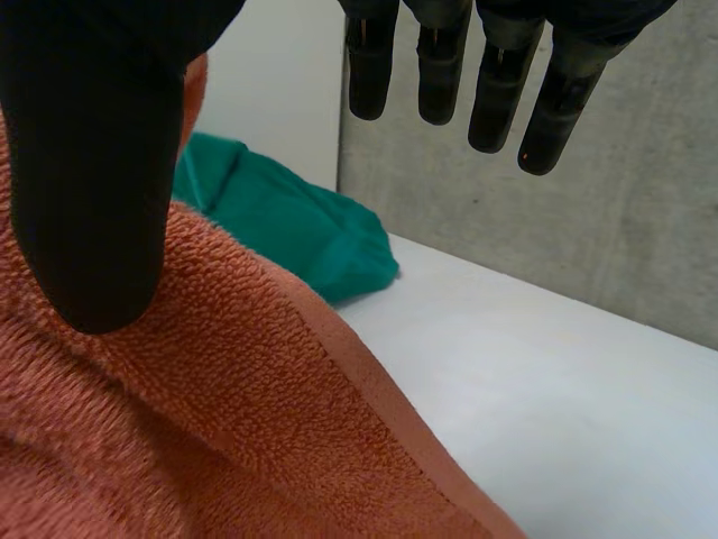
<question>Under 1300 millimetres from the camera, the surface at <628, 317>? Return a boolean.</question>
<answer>True</answer>
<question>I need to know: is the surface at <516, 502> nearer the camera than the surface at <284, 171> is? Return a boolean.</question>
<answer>True</answer>
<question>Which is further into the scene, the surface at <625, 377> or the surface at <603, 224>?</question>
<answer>The surface at <603, 224> is further away.</answer>
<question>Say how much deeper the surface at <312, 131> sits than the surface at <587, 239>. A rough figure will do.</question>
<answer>The gap is 325 millimetres.</answer>
